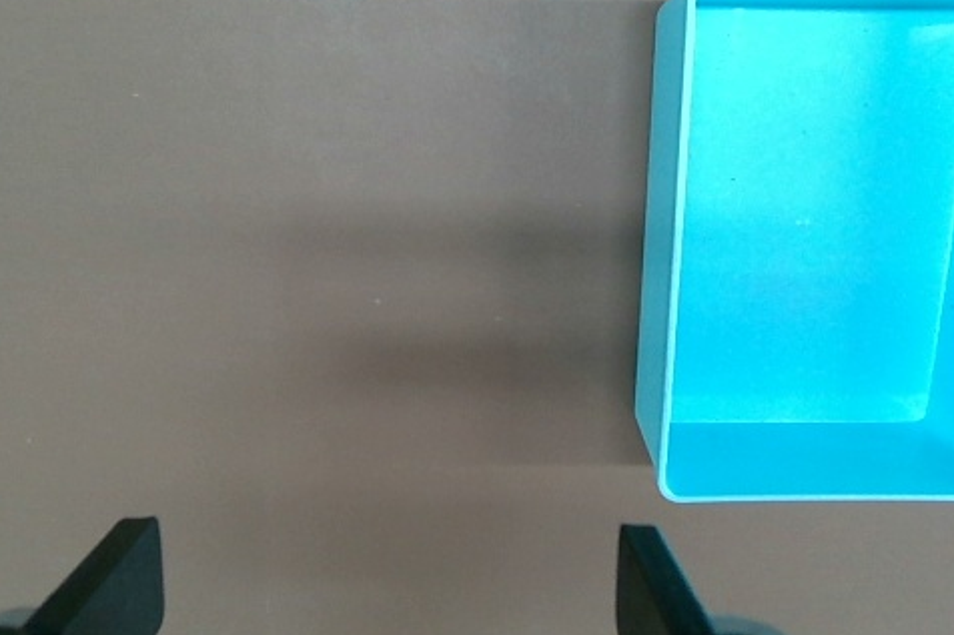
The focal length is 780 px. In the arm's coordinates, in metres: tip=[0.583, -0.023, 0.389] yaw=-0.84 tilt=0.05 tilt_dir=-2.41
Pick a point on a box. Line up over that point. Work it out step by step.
Box: pixel (668, 277)
Spot straight below the gripper: (427, 256)
Error right in the picture ≈ 0.144 m
Error up in the picture ≈ -0.001 m
Picture right, in the arm's axes = (cos(yaw), sin(yaw)) = (cos(-0.84), sin(-0.84)) = (0.667, -0.745)
Picture up, in the arm's axes = (-sin(yaw), cos(yaw)) = (0.745, 0.667)
Move = error right · picture right + error up · picture up = 0.144 · (0.667, -0.745) + (-0.001) · (0.745, 0.667) = (0.095, -0.108) m
Goal = tip + move = (0.583, -0.023) + (0.095, -0.108) = (0.678, -0.131) m
Distance to move = √(0.095² + (-0.108)²) = 0.144 m
Lined up already (within 0.02 m)? 0.144 ≥ 0.02, so no
